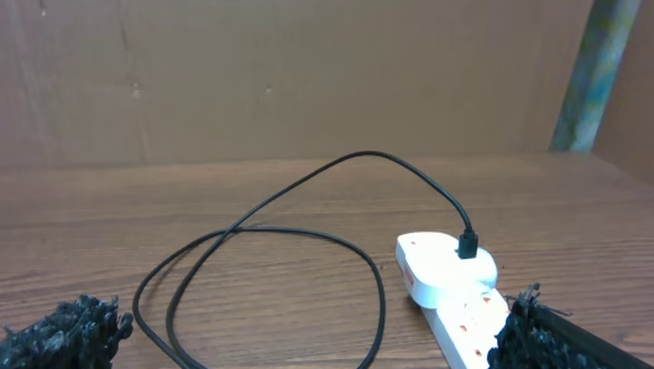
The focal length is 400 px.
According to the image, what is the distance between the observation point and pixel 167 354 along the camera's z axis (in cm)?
29.0

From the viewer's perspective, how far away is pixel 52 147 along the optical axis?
22.89 inches

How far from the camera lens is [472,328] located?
0.301 metres

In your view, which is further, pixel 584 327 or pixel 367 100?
pixel 367 100

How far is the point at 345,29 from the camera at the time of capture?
564mm

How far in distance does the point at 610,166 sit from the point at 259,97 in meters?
0.557

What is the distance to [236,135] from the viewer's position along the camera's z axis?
2.006 ft

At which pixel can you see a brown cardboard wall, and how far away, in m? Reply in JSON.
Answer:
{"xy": [291, 52], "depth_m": 0.569}

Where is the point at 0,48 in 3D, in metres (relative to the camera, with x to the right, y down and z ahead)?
(-0.439, -0.182, 0.513)

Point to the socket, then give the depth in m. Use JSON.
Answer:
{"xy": [454, 289], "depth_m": 0.313}

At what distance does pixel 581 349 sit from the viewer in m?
0.072

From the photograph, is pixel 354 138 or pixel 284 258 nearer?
pixel 284 258

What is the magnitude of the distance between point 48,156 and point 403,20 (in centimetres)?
56.4

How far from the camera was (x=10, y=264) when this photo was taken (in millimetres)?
392

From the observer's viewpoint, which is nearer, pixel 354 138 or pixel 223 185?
pixel 223 185

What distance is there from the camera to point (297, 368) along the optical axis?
29.9 centimetres

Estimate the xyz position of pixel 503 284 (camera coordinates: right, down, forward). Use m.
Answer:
(0.168, 0.094, 0.389)

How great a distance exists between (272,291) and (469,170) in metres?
0.381

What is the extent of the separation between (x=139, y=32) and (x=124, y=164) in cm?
19.9
